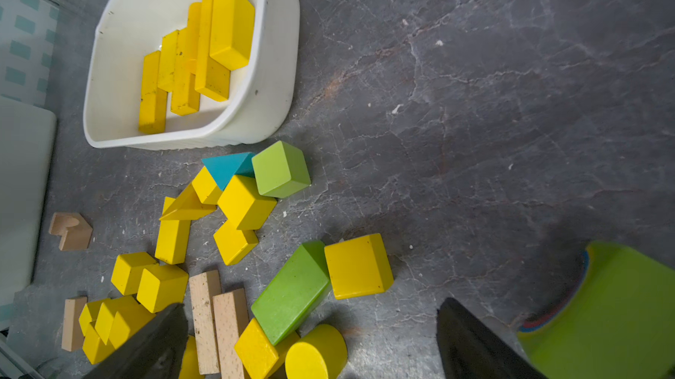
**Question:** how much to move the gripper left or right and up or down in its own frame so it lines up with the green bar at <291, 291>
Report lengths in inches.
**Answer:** left: 0.5 inches and down: 1.8 inches

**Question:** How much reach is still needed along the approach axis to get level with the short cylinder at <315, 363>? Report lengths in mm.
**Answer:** 26 millimetres

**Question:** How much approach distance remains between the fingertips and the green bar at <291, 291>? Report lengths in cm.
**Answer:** 5.4 centimetres

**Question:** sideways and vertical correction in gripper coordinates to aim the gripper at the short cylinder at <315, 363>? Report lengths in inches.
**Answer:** right: 0.1 inches and down: 2.8 inches

